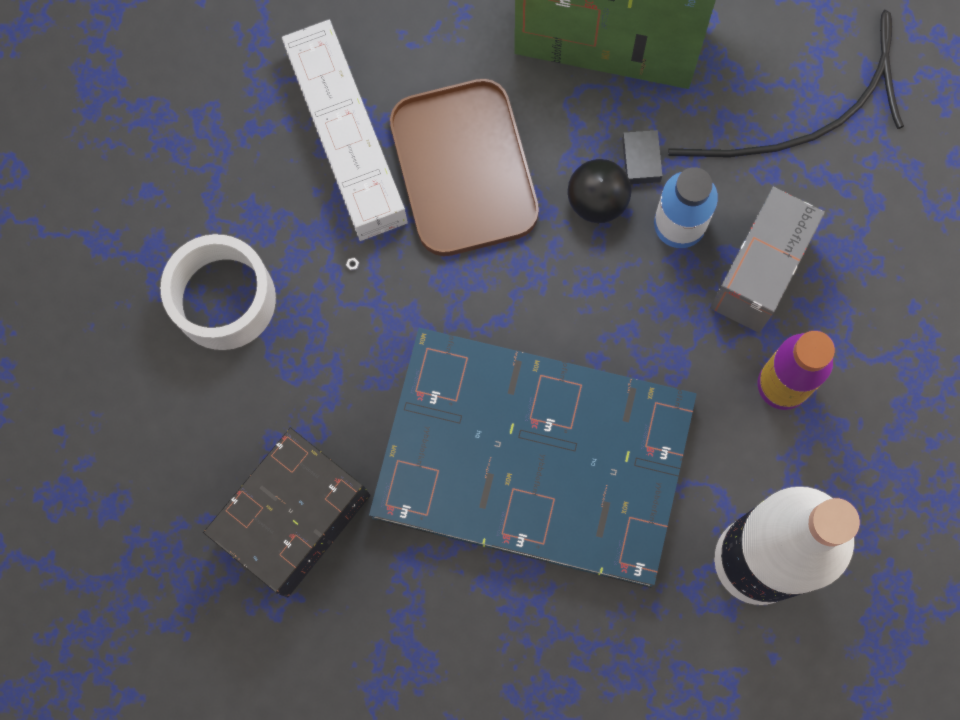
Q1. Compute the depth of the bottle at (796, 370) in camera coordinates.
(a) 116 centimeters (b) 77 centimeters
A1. (a)

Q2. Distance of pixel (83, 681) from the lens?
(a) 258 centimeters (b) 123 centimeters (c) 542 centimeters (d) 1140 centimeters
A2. (b)

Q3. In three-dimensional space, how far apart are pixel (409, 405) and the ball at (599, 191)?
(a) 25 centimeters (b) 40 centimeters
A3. (a)

